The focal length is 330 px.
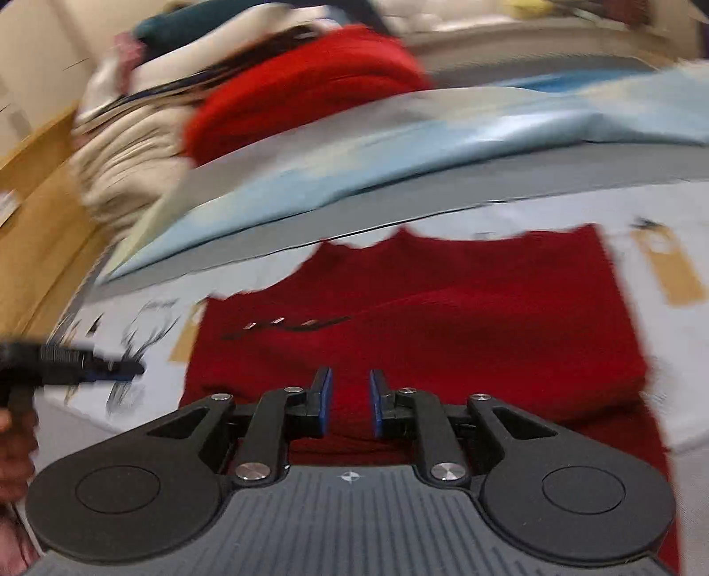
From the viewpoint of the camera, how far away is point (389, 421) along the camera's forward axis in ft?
0.296

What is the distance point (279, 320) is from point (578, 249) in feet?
1.001

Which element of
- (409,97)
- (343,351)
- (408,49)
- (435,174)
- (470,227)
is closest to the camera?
(343,351)

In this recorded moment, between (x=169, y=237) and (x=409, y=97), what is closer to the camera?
(x=409, y=97)

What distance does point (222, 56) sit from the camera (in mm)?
583

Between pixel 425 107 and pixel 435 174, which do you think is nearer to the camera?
pixel 435 174

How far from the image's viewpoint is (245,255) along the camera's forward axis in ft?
1.731

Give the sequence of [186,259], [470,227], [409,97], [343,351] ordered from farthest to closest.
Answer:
[186,259] → [409,97] → [470,227] → [343,351]

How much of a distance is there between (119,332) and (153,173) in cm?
43.5

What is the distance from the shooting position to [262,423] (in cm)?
7.7

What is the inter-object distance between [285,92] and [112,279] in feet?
2.303

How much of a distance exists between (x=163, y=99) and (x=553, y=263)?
3.053 feet

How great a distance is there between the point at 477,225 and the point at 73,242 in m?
1.261

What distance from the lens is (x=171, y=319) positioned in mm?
494

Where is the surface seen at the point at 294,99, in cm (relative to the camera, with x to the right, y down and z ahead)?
(-11.1, -38.5, 55.7)

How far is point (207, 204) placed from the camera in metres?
0.689

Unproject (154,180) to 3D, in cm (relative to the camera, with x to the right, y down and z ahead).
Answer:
(-51.5, -30.6, 71.8)

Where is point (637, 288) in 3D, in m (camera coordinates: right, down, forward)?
(0.263, -0.009, 0.221)

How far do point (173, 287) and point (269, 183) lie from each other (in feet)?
0.927

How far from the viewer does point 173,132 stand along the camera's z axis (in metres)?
0.690

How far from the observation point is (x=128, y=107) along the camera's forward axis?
2.175 feet

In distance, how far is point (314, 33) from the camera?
558 millimetres

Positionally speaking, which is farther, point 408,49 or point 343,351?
point 408,49
